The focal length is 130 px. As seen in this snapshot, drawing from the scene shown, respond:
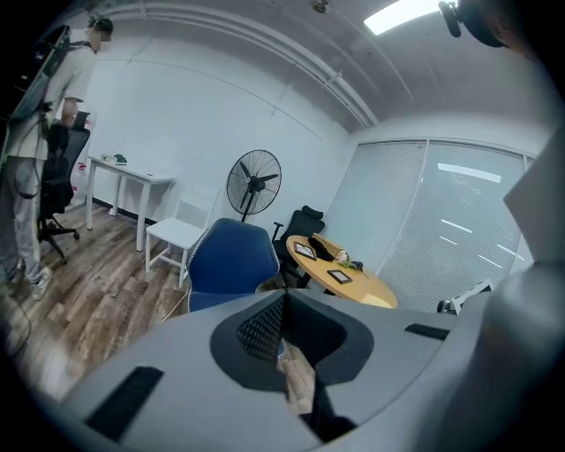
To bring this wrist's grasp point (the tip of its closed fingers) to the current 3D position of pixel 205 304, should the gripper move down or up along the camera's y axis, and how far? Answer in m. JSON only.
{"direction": "down", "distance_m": 0.317}

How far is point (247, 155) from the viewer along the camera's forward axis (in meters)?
1.453

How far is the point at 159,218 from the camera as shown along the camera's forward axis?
132.3 cm

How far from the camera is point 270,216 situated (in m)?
1.947

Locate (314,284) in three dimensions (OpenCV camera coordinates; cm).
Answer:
(44.8, 84.5, 176.4)

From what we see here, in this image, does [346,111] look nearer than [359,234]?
No

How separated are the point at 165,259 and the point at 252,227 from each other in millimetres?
1030

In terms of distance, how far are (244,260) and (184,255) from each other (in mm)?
560

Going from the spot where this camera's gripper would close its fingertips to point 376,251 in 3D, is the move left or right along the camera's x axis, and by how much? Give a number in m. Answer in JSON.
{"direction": "right", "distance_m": 0.967}

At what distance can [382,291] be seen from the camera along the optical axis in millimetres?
750

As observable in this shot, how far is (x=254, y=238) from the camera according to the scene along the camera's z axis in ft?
2.170

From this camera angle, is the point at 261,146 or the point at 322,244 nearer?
the point at 322,244

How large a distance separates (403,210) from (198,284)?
1.744 m

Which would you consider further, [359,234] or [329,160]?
[329,160]

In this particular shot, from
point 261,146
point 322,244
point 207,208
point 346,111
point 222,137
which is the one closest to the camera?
point 322,244

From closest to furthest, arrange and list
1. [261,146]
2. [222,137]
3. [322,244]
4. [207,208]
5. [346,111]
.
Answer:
[322,244] → [207,208] → [222,137] → [261,146] → [346,111]

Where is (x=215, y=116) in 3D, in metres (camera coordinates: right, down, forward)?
(-0.811, -1.321, 1.237)

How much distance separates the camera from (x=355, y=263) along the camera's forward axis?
96.0 cm

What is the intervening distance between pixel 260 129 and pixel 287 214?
1.261 meters

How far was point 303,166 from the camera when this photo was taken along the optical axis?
6.093ft

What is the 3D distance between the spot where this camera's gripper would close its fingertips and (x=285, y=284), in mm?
1530

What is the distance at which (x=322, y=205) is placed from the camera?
2054mm

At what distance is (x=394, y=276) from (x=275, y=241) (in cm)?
138.1

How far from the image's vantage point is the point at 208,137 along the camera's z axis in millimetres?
1305

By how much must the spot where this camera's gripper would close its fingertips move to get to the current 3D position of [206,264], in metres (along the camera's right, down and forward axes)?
(-0.358, 0.126, 0.434)

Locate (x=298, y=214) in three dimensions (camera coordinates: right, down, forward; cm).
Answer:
(24.4, -17.3, 204.1)

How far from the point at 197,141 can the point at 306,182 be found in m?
1.582
